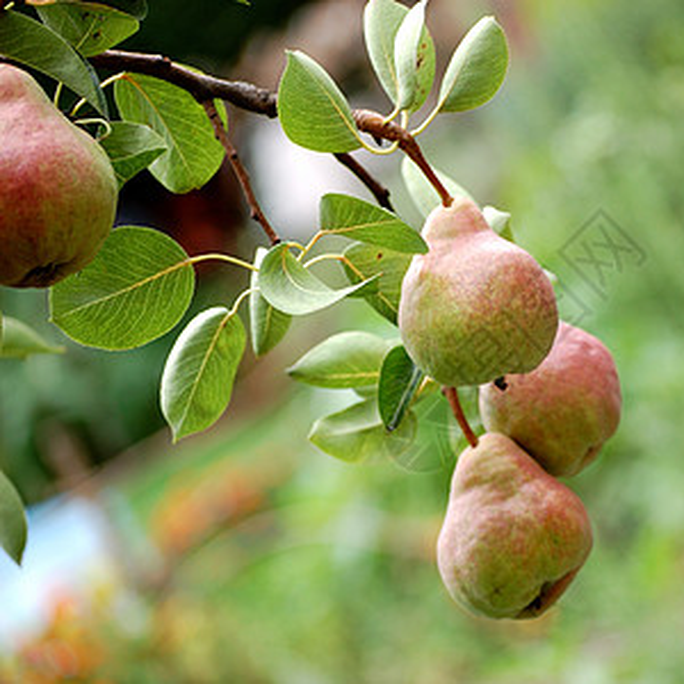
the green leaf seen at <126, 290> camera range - 0.692 metres
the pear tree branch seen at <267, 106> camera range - 0.678 metres
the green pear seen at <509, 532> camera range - 0.721 metres
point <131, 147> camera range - 0.655 metres
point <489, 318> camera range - 0.661 metres
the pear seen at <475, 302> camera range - 0.663 metres
